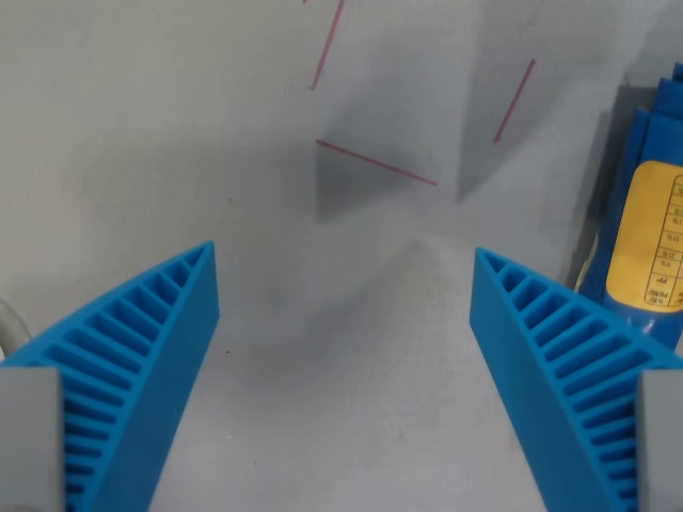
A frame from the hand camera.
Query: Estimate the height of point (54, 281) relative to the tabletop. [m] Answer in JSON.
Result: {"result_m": 0.000}
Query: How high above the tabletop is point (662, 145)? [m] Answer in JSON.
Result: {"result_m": 0.026}
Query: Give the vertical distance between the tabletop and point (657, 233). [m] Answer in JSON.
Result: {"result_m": 0.031}
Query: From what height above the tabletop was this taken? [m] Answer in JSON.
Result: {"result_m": 0.221}
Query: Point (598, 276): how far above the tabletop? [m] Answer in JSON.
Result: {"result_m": 0.019}
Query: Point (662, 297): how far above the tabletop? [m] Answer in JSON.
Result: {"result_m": 0.033}
